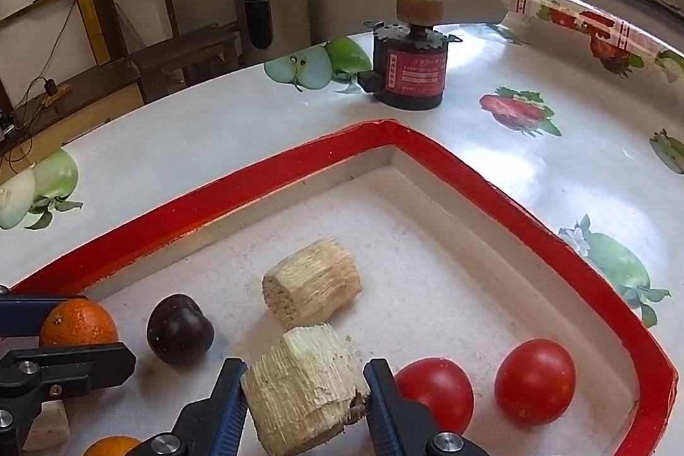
Prompt: Depth estimate for the sugarcane chunk, please. Answer in metres. Just the number.
Response: 0.097

Prompt: Find the true width of the sugarcane chunk. Answer in metres. Just the number.
Response: 0.035

